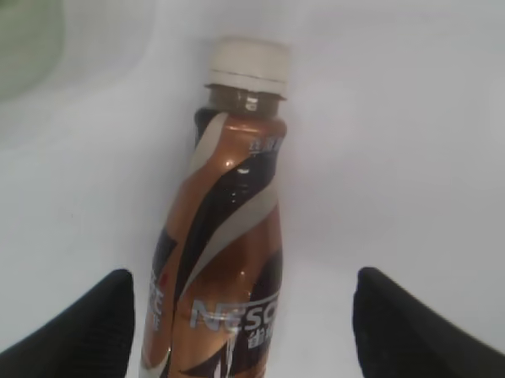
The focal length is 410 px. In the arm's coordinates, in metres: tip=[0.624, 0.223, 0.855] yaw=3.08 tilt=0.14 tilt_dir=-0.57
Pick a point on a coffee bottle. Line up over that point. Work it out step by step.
Coffee bottle: at (222, 245)
Spot straight below the gripper: (254, 241)
Gap right in the image: about -0.012 m
Gap up in the image: about -0.001 m
Image right, in the arm's axes = (cos(yaw), sin(yaw)) = (cos(3.08), sin(3.08)) = (-0.998, 0.062)
Image up, in the arm's axes = (-sin(yaw), cos(yaw)) = (-0.062, -0.998)
Move = gap right * image right + gap up * image up = -0.012 * (-0.998, 0.062) + (-0.001) * (-0.062, -0.998) = (0.012, 0.000) m
Goal = tip + move = (0.624, 0.223) + (0.012, 0.000) = (0.636, 0.223) m
Length of the move = sqrt(0.012^2 + 0.000^2) = 0.012 m
Already lined up (within 0.02 m)? 0.012 < 0.02, so yes
